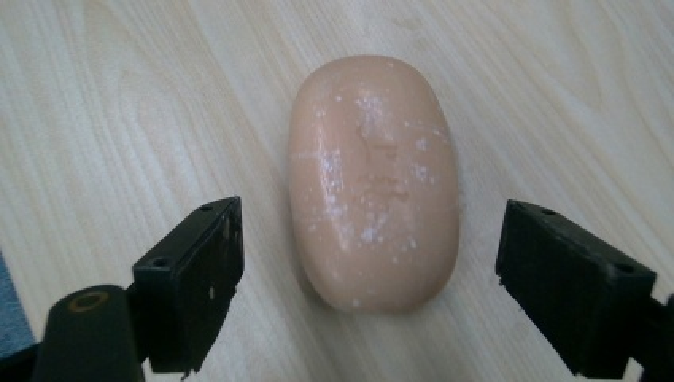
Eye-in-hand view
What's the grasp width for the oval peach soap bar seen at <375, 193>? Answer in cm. 5.6
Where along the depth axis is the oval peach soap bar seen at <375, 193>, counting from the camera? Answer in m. 0.109
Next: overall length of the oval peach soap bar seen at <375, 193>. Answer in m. 0.088
